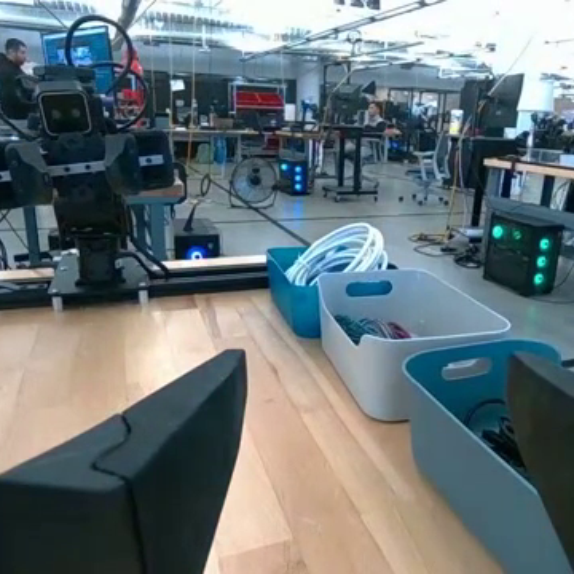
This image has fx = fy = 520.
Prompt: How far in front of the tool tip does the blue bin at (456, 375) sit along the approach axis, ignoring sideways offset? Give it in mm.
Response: Around 269 mm to go.

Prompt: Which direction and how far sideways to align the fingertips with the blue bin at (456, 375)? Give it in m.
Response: For the blue bin at (456, 375): 0.089 m right.

